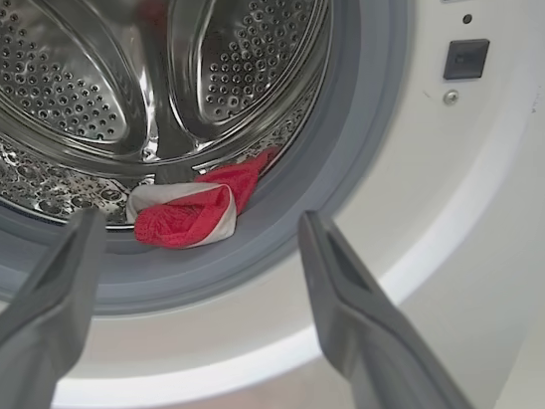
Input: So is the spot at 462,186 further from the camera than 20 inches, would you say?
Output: No
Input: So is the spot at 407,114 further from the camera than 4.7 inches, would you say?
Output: Yes
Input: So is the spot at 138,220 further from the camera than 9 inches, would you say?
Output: Yes
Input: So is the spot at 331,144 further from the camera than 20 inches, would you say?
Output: No
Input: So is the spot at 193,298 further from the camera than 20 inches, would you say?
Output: No
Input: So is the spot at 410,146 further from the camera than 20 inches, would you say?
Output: No
